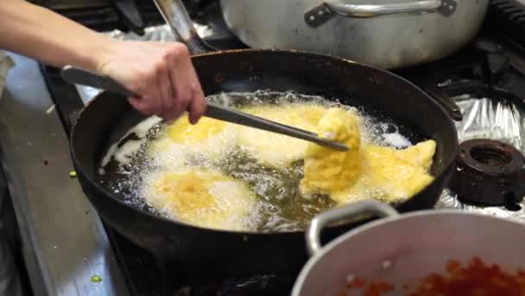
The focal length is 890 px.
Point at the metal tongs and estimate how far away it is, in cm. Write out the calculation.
Location: (211, 107)
Opposite edges: (60, 74), (345, 146)
Size in pixels = √((345 - 60)² + (146 - 74)²) = 294 px
Real size ≈ 27.0 cm
Depth = focal length · real size / size in pixels = 890 · 27.0 / 294 = 81.7 cm
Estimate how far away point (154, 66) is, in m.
0.752
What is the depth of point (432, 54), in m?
1.055
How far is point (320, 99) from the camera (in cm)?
99.8
